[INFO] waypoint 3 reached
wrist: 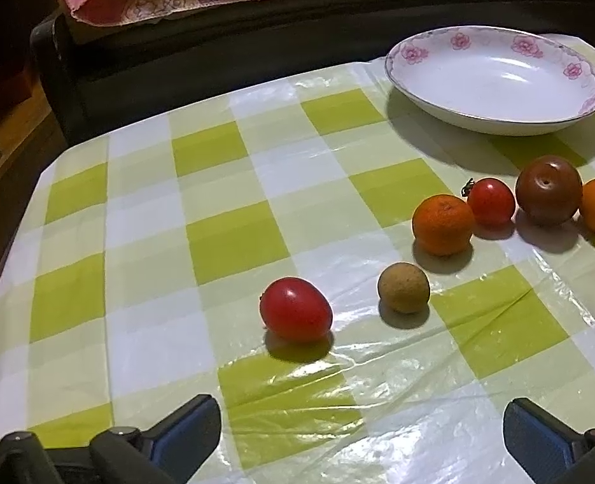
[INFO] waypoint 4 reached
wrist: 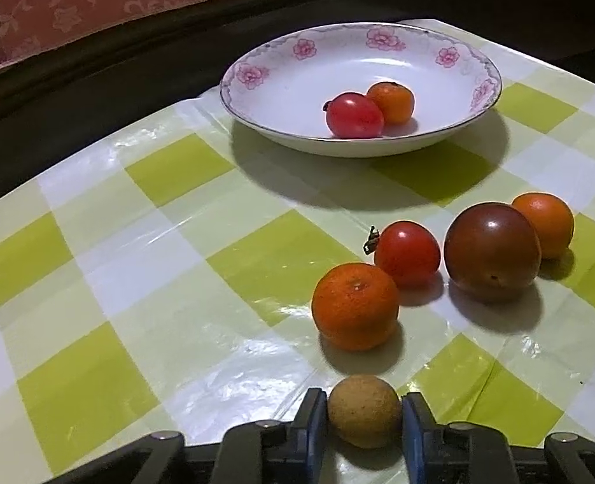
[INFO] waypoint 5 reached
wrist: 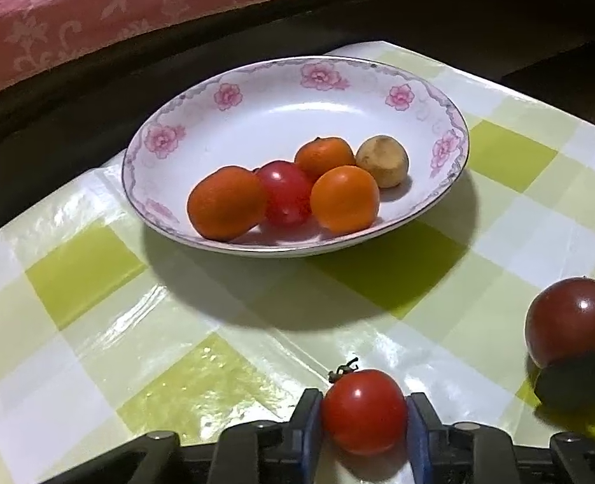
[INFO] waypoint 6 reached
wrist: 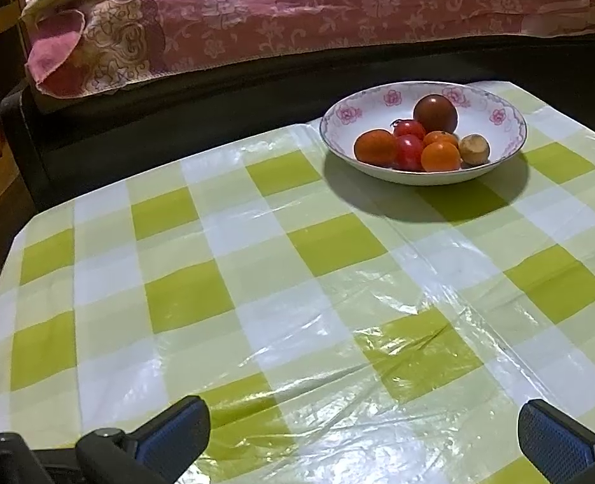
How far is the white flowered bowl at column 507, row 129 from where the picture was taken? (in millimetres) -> Roughly 398 millimetres.
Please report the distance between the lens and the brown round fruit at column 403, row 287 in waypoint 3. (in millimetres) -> Roughly 223 millimetres.
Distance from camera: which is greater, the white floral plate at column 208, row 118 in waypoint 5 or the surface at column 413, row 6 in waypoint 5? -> The surface at column 413, row 6 in waypoint 5.
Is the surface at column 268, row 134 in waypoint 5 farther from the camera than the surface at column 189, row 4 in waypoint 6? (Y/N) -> N.
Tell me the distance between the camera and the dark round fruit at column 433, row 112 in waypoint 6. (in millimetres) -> Roughly 407 millimetres.
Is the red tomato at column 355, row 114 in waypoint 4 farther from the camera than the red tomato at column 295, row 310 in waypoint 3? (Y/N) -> Y.
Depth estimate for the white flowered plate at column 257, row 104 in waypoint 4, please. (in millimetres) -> Roughly 316 millimetres.
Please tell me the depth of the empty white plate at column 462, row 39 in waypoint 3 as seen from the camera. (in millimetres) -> Roughly 410 millimetres.
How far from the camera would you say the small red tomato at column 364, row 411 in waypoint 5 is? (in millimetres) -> Roughly 138 millimetres.
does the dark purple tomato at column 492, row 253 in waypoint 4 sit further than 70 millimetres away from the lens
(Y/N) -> Y.
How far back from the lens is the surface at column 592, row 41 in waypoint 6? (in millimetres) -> Roughly 533 millimetres.
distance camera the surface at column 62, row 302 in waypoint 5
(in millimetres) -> Roughly 220 millimetres.
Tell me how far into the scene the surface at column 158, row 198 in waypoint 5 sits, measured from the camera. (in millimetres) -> Roughly 238 millimetres.
